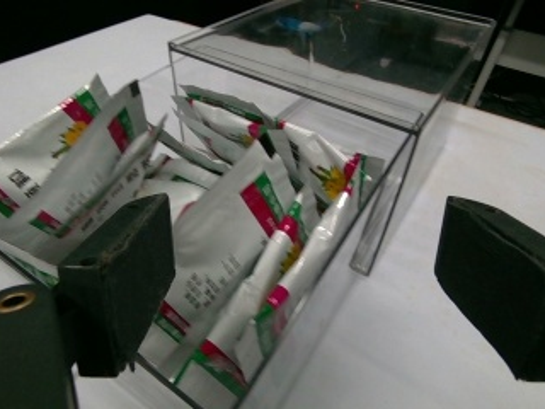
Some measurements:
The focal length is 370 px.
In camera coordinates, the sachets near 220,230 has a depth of 13 centimetres.
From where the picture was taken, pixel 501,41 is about 147 centimetres away.
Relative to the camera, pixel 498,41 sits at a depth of 148 centimetres.
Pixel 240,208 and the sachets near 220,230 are 1 centimetre apart.
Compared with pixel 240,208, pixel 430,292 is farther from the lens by 10 centimetres.
